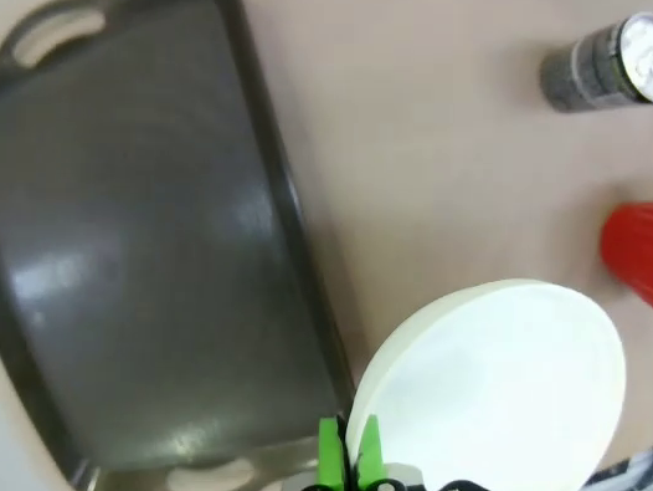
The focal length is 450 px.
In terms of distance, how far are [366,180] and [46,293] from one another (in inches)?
10.58

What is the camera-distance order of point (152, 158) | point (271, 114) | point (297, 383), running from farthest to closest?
point (297, 383)
point (152, 158)
point (271, 114)

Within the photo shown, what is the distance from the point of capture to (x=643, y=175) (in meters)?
0.303

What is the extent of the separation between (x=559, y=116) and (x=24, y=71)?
41.2 centimetres

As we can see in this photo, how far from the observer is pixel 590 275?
0.319 metres

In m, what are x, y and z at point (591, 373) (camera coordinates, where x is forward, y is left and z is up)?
(0.129, -0.089, -0.042)

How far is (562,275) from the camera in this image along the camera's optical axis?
1.047 feet

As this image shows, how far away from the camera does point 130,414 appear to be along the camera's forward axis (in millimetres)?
339

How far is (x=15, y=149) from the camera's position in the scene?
0.970 feet

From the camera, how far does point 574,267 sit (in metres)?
0.318

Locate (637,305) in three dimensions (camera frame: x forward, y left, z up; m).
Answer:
(0.325, -0.271, -0.049)

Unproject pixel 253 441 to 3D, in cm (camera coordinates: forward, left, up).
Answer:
(34.4, 6.1, -16.1)

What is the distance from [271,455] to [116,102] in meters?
0.301

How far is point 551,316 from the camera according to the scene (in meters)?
0.125

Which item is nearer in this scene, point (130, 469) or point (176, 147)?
point (176, 147)

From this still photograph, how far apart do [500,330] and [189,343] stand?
0.838ft

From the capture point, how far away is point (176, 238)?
0.310 m

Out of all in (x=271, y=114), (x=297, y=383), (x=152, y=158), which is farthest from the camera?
(x=297, y=383)

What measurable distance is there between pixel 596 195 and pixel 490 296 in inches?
9.92

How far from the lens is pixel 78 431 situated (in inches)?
13.57

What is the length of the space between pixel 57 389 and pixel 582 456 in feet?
1.288

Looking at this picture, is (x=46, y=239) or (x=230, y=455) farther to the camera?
(x=230, y=455)
